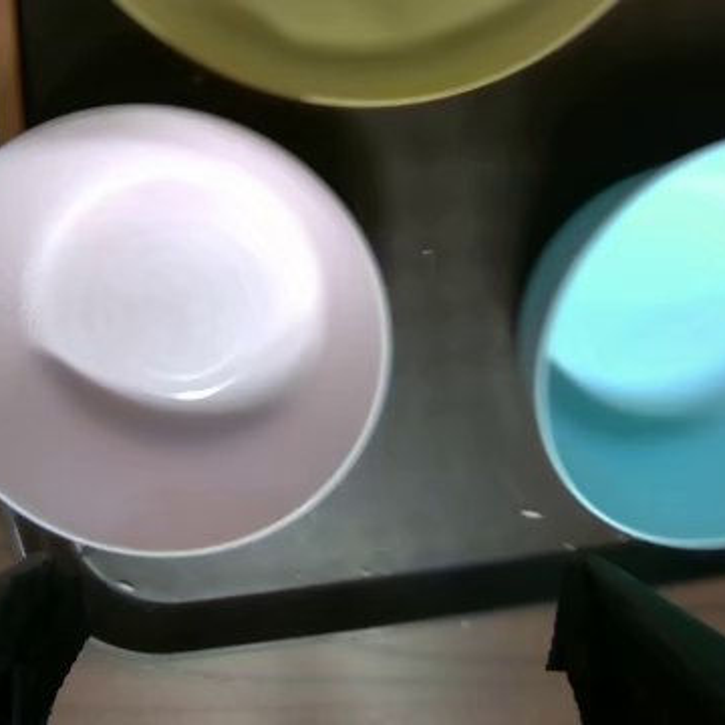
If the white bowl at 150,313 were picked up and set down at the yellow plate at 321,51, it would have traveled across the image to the right.
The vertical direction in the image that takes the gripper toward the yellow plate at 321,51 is up.
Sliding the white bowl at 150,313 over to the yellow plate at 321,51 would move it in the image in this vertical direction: up.
